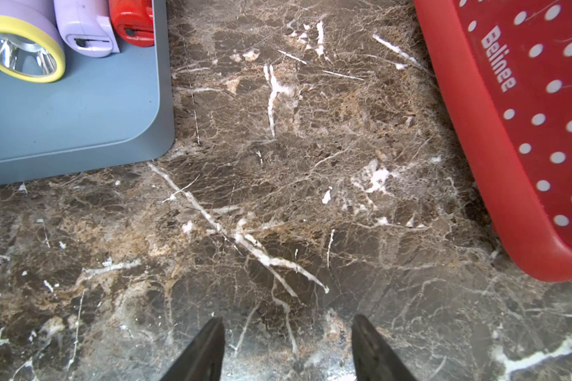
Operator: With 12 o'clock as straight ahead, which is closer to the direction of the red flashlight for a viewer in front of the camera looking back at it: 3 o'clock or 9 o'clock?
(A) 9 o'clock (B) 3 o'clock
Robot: (B) 3 o'clock
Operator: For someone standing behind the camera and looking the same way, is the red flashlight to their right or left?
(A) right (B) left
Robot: (B) left
